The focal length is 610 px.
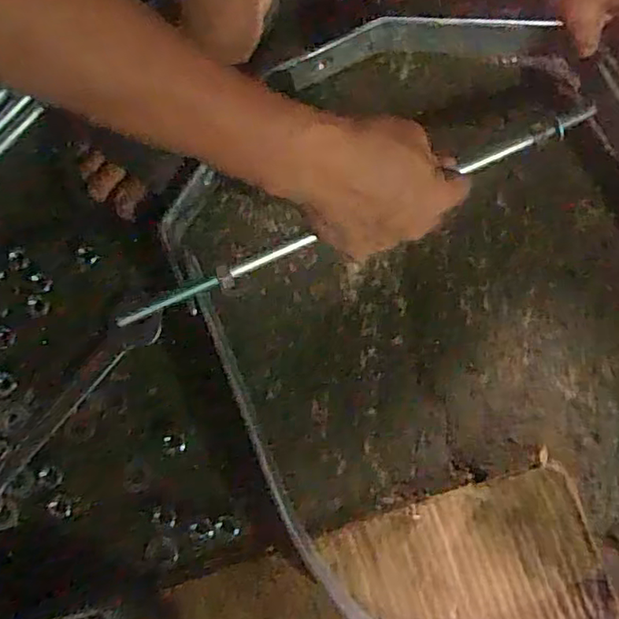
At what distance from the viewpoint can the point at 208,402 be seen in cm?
51.0

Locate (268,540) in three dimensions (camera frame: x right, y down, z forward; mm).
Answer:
(-31, 179, 485)

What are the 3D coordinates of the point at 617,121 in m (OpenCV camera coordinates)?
(0.264, -0.161, 0.507)

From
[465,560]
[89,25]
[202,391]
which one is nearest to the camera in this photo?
[89,25]

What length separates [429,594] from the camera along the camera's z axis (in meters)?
0.463

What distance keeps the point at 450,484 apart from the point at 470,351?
0.106 m

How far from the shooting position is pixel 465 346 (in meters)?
0.498

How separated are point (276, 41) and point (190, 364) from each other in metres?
0.304

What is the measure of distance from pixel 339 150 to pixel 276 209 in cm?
15.9

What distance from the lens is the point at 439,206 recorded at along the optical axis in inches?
16.12

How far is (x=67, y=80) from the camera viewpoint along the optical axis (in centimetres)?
32.3

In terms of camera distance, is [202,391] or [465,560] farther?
[202,391]

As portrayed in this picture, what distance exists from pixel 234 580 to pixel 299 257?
25.7cm

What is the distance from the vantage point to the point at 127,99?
0.336 m

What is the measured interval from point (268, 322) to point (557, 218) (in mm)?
259

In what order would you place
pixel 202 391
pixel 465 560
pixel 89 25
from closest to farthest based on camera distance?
pixel 89 25, pixel 465 560, pixel 202 391

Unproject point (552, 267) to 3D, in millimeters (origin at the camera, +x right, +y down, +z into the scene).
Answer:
(204, -36, 505)

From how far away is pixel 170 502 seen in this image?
0.488 metres

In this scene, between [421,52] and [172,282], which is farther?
[421,52]

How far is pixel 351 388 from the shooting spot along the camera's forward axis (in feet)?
1.644

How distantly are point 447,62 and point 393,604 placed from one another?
45.1 cm

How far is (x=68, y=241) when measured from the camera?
534 millimetres

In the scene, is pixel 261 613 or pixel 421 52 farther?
pixel 421 52
